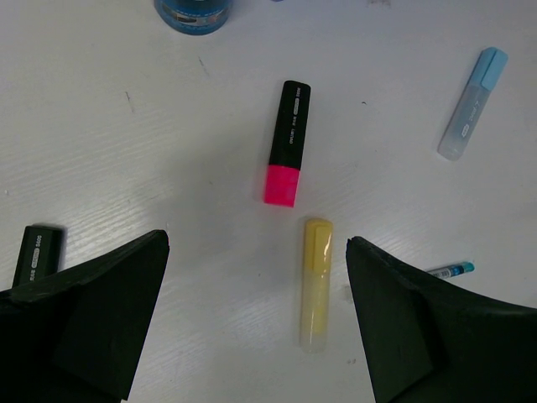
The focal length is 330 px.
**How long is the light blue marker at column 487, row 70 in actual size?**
4.5 inches

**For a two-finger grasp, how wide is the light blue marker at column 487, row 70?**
0.9 inches

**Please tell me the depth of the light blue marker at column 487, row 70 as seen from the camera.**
12.4 inches

